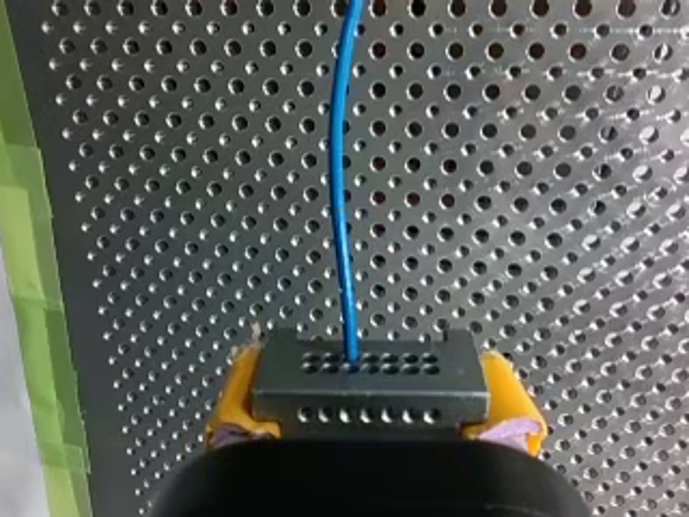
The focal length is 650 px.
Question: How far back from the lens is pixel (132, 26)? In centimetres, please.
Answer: 36.7

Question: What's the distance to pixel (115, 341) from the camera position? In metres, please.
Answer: 0.457

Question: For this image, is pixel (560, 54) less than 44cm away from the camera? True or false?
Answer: True

